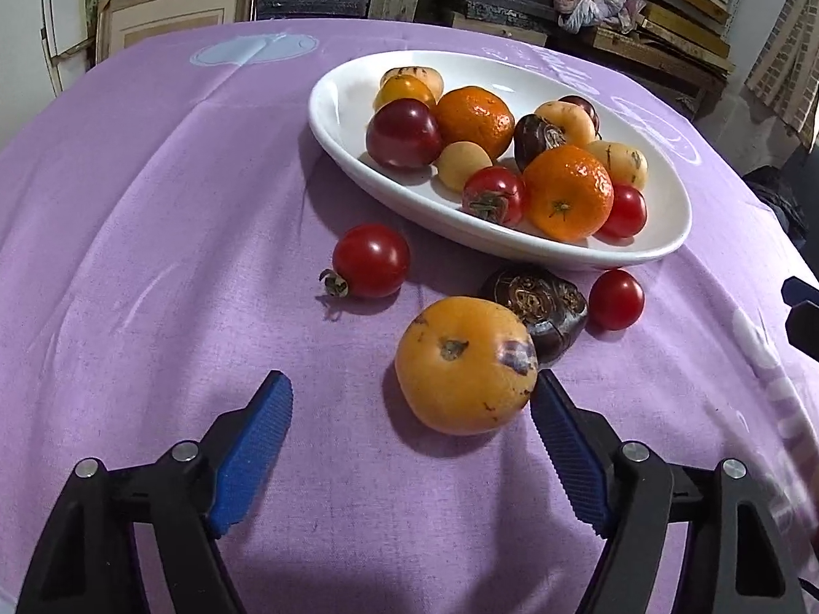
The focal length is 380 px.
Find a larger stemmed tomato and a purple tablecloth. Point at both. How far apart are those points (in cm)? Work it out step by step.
Larger stemmed tomato: pixel (370, 259), depth ≈ 14.1 cm
Purple tablecloth: pixel (102, 288), depth ≈ 13.6 cm
Offset in the image plane ≈ 13.3 cm
Depth offset = 14.1 − 13.6 = 0.5 cm
Total distance = √(offset in the image plane² + depth offset²) = √(13.3² + 0.5²) = 13.3 cm
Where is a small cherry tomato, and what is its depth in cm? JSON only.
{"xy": [615, 299], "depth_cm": 15.1}
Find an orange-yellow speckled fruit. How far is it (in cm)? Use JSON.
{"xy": [466, 366], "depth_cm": 10.2}
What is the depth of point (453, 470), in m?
0.116
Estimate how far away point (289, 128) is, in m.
0.245
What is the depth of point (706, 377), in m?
0.152
